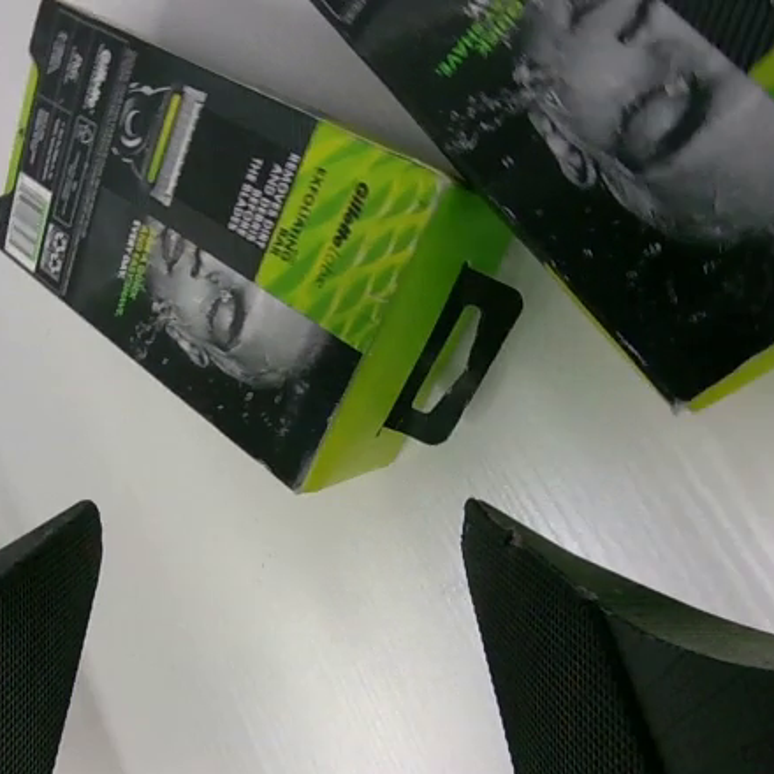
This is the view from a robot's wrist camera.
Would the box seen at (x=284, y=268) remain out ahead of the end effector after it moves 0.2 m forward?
No.
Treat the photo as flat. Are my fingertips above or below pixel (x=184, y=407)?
Below.
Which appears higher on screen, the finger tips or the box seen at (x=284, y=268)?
The box seen at (x=284, y=268).
